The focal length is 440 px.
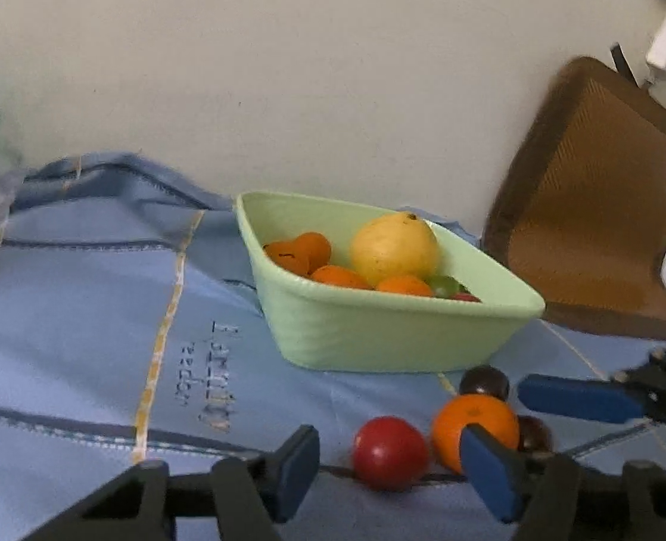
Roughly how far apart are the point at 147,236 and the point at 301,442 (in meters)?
0.213

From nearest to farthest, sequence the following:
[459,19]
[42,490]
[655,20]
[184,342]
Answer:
[42,490] < [184,342] < [459,19] < [655,20]

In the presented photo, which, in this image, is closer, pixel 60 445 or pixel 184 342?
pixel 60 445

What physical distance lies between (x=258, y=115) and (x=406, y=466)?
302 mm

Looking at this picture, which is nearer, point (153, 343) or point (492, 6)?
point (153, 343)

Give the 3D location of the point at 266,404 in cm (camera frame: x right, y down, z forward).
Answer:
(-3.0, 5.8, 18.8)

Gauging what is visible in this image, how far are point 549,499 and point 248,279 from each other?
241 mm

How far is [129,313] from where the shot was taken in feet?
0.732

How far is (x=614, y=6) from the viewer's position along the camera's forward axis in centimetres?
35.9

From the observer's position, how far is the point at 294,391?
0.201 meters

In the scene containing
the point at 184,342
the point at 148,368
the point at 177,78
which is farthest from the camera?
the point at 177,78

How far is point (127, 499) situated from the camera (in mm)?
82

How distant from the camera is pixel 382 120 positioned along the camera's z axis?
0.383 meters

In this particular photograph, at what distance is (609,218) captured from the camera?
475 millimetres

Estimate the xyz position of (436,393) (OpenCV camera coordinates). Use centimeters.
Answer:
(5.4, 6.5, 22.4)

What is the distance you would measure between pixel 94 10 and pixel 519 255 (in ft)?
1.581

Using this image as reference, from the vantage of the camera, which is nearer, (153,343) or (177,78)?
(153,343)

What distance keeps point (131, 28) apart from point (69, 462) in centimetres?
31.0

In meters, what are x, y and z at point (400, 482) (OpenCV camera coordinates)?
(0.024, 0.079, 0.151)

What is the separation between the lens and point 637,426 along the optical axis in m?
0.235

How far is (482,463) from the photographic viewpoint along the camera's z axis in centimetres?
11.0

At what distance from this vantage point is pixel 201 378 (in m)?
0.193

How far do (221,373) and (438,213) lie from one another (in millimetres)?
309
